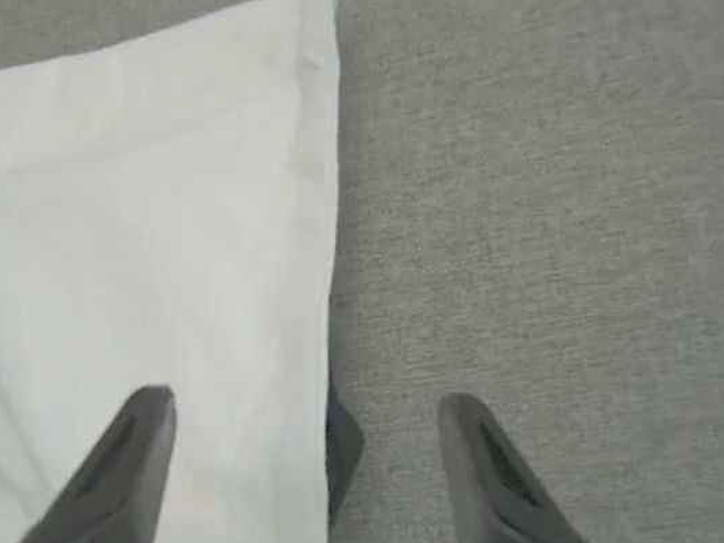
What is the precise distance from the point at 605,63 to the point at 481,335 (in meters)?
0.087

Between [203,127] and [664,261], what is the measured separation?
0.425 feet

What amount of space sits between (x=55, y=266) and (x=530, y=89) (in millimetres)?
145

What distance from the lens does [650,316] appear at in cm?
17.5

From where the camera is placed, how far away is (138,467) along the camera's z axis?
0.081 m

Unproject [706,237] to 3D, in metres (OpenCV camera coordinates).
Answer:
(0.086, -0.008, 0.181)

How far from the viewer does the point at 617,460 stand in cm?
16.4

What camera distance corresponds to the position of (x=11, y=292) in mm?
180

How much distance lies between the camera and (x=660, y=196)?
187 millimetres

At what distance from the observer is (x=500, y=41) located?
215 millimetres

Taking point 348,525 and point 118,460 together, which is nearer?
point 118,460

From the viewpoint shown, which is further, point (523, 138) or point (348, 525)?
point (523, 138)

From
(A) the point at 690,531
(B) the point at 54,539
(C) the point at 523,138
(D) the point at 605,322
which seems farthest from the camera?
(C) the point at 523,138

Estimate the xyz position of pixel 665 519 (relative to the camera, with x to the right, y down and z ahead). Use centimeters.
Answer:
(6.9, 5.7, 15.7)

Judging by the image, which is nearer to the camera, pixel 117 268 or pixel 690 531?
pixel 690 531

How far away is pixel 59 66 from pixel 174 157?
0.241 feet

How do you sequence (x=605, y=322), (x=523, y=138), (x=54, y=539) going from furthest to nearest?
(x=523, y=138) → (x=605, y=322) → (x=54, y=539)

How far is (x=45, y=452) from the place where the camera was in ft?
0.536

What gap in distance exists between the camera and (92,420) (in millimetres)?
165

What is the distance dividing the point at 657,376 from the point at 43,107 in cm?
20.3

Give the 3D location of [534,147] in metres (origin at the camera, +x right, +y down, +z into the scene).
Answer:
(0.047, -0.034, 0.198)

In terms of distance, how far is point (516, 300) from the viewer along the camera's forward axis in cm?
18.2

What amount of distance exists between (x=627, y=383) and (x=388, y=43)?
126 millimetres
